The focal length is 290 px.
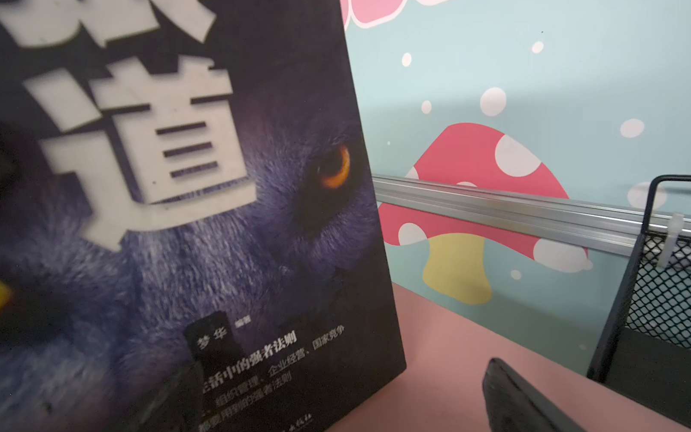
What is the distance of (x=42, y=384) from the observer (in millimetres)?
76

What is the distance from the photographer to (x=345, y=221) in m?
0.12

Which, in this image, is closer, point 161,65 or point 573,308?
point 161,65

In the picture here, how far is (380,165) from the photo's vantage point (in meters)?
0.47

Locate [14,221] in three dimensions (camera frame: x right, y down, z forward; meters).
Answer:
(-0.082, 0.001, 0.070)

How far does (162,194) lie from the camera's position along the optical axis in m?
0.09

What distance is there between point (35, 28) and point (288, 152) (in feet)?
0.22

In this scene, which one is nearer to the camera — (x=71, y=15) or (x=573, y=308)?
(x=71, y=15)

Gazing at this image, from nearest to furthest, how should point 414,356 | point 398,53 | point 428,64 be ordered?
point 414,356, point 428,64, point 398,53

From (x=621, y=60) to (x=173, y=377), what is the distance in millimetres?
358

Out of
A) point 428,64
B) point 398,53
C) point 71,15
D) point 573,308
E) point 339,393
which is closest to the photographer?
point 71,15

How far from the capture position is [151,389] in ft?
0.30

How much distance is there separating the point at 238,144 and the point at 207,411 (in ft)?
0.29

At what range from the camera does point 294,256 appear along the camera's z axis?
11.1cm

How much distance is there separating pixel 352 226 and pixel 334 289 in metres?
0.03

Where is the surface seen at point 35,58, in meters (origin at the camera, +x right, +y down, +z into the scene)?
(-0.075, -0.036, 0.069)

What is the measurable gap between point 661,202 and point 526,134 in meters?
0.12

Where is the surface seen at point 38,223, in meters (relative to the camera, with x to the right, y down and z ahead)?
(-0.079, 0.002, 0.072)

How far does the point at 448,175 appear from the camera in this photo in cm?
38.2

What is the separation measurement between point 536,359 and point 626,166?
211 millimetres

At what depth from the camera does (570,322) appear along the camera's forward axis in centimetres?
32.2

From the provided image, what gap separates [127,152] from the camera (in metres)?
0.08

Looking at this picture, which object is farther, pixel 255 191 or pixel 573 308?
pixel 573 308
